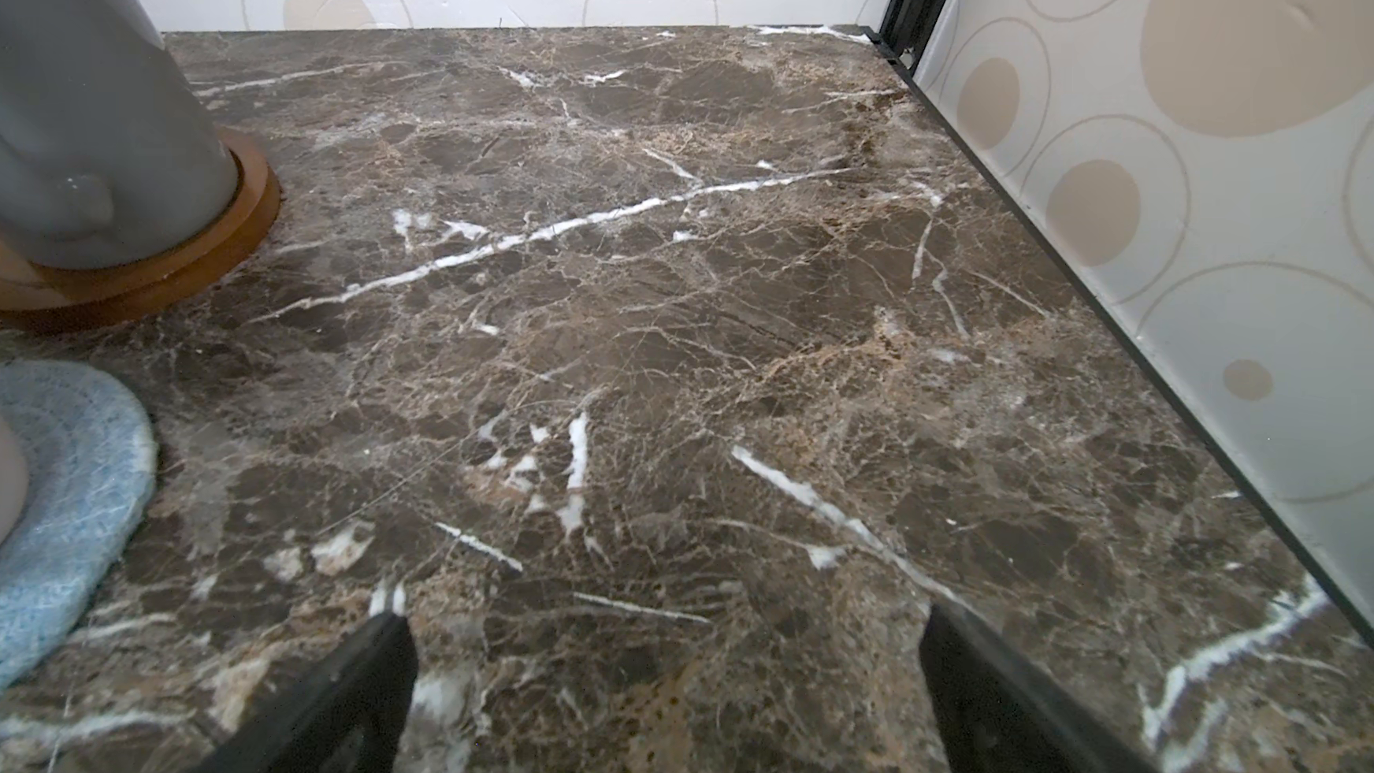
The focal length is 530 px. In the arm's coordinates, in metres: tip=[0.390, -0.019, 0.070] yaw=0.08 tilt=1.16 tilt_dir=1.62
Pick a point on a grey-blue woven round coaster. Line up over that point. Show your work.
Grey-blue woven round coaster: pixel (90, 517)
Going straight down, the gripper lands at: (650, 692)
Gap right in the image: about -0.158 m
Gap up in the image: about 0.039 m
Image right, in the arm's axes = (cos(yaw), sin(yaw)) = (cos(0.08), sin(0.08)) = (0.997, 0.080)
Image up, in the arm's axes = (-sin(yaw), cos(yaw)) = (-0.080, 0.997)
Move = gap right * image right + gap up * image up = -0.158 * (0.997, 0.080) + 0.039 * (-0.080, 0.997) = (-0.161, 0.026) m
New position = tip + move = (0.390, -0.019) + (-0.161, 0.026) = (0.229, 0.007) m
Length of the move = sqrt((-0.161)^2 + 0.026^2) = 0.163 m
Lined up to begin with (within 0.02 m)? 0.163 >= 0.02, so no
